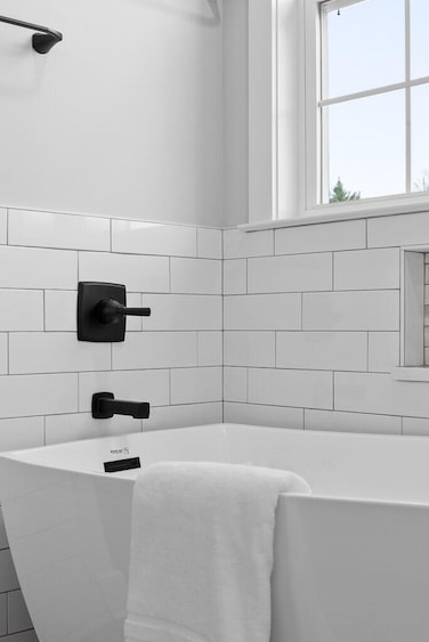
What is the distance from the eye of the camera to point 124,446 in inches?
93.0

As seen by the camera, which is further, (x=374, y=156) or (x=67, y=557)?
(x=374, y=156)

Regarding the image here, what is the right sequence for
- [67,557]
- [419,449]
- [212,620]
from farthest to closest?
[419,449], [67,557], [212,620]

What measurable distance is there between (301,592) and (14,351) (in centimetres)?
117

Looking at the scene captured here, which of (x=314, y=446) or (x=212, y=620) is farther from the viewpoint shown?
(x=314, y=446)

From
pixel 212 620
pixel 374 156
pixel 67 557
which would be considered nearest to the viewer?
pixel 212 620

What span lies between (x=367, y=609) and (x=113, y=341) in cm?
135

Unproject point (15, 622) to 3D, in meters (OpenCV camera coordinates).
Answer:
(-0.52, 0.79, 2.27)

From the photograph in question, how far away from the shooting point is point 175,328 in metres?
2.69

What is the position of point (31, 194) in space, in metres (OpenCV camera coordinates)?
(-0.49, -0.34, 2.33)

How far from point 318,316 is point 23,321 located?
867 millimetres

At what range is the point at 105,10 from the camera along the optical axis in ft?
8.27

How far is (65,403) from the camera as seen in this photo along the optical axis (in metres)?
2.38

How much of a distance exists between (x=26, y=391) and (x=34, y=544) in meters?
0.53

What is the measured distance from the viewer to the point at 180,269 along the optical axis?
2.71 metres

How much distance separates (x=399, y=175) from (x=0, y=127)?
1.14m

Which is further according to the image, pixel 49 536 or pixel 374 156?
pixel 374 156

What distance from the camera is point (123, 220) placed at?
254 centimetres

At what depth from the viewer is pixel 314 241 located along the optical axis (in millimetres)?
2600

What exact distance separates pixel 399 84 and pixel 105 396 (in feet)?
4.09

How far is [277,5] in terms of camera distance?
2.76 meters

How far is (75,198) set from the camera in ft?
7.98

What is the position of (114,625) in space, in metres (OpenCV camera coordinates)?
(-0.20, 0.60, 1.72)
